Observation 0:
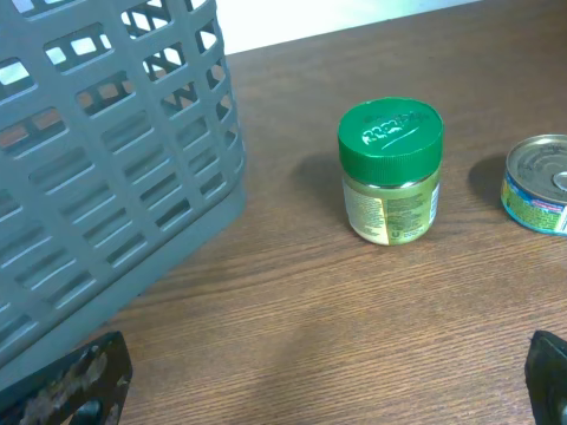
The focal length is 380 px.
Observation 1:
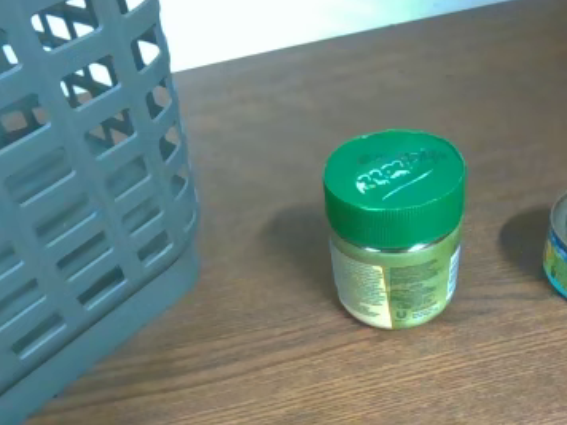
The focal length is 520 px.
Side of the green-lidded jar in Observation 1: right.
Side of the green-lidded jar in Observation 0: right.
